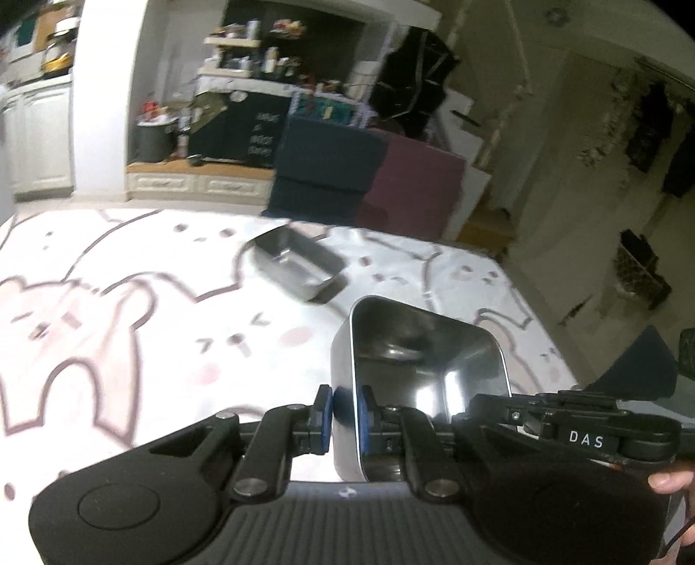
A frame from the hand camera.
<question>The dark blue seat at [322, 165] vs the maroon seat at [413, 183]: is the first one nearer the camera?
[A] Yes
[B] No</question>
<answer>[A] Yes</answer>
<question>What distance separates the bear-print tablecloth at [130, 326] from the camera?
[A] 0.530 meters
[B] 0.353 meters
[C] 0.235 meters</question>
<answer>[B] 0.353 meters</answer>
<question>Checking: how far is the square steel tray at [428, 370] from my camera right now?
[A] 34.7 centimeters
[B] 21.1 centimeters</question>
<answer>[B] 21.1 centimeters</answer>
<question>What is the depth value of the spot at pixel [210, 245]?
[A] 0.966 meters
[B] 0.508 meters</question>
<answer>[B] 0.508 meters</answer>
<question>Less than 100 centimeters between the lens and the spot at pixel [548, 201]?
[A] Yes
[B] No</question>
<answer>[B] No</answer>
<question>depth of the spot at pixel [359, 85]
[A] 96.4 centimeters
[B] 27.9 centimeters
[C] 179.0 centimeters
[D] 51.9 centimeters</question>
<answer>[C] 179.0 centimeters</answer>
